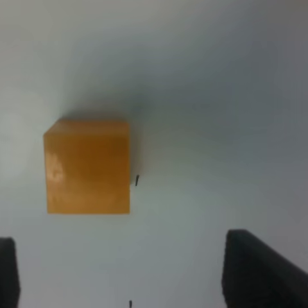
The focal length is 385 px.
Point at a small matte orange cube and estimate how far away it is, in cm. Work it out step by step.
Pixel: (88, 167)
Edges: (45, 166), (129, 166)
Apparent size = 129 - 45 = 84 px
Physical size ≈ 3.8 cm
Distance from the camera = focal length * physical size / apparent size = 385 * 3.8 / 84 = 17.4 cm
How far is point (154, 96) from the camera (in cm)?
20.5
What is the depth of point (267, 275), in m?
0.09
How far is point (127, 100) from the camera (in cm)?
20.7
